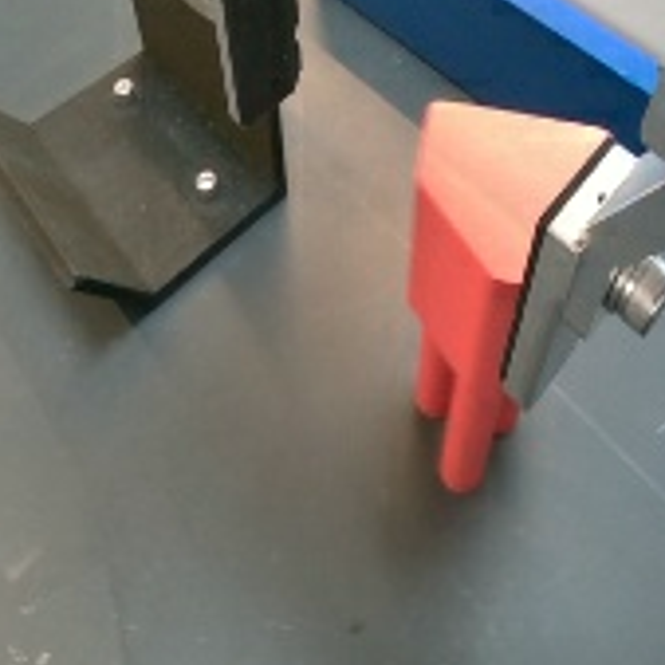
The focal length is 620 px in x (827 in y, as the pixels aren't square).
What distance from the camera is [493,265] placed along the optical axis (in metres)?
0.149

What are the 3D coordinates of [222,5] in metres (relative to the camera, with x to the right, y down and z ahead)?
(-0.025, -0.056, 0.142)

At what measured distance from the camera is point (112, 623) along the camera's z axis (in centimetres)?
21.3

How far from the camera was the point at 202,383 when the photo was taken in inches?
10.07

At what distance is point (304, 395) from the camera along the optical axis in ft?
0.825

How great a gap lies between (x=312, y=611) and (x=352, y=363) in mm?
79

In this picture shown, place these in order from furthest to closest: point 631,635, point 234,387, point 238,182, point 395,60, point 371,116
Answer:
point 395,60 > point 371,116 > point 238,182 > point 234,387 > point 631,635

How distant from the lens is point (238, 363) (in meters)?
0.260

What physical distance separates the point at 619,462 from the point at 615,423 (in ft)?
0.043

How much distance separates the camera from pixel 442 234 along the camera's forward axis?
162mm

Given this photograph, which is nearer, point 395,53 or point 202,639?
point 202,639

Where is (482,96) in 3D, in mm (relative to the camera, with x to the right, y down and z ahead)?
(80, -95, 326)

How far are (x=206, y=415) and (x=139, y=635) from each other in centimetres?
6.7

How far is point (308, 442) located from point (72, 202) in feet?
0.464

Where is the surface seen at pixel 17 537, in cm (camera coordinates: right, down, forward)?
(-11.6, 5.7, 22.9)

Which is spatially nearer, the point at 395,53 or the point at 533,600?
the point at 533,600

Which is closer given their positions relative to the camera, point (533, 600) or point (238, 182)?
point (533, 600)

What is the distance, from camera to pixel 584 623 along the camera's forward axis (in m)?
0.207

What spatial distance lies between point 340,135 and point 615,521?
0.191 metres

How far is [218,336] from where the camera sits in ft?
0.873

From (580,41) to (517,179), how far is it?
0.146 metres

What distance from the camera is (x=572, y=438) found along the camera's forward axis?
238 mm

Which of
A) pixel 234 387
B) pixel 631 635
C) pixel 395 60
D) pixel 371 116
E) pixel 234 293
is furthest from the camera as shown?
pixel 395 60
